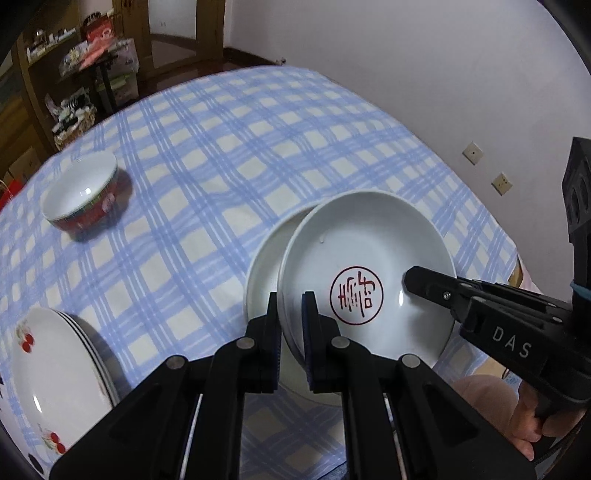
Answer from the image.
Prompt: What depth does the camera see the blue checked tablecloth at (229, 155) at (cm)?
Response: 25.4 cm

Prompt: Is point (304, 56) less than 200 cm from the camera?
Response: yep

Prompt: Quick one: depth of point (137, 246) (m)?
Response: 0.186 m

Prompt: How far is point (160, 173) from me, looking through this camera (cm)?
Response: 22.8 cm

